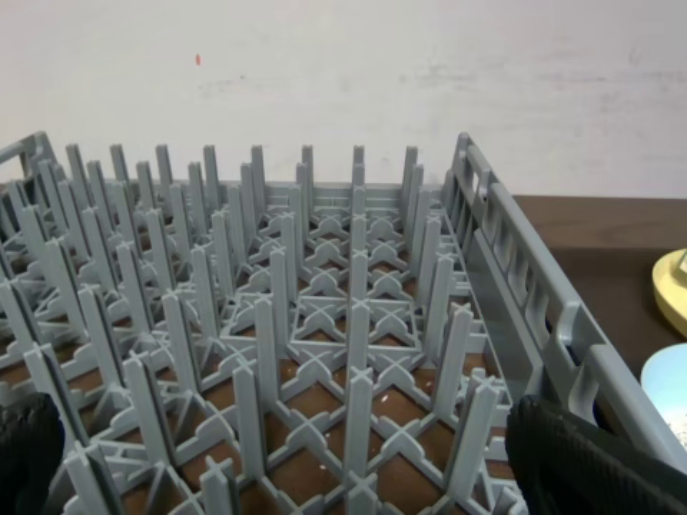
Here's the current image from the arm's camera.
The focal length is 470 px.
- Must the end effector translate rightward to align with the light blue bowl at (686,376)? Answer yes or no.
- Yes.
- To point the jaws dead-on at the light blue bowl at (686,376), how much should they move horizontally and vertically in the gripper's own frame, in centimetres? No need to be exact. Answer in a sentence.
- You'd move 25 centimetres to the right and 12 centimetres down.
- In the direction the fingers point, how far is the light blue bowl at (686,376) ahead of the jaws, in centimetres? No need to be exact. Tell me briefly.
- 15 centimetres in the pointing direction.
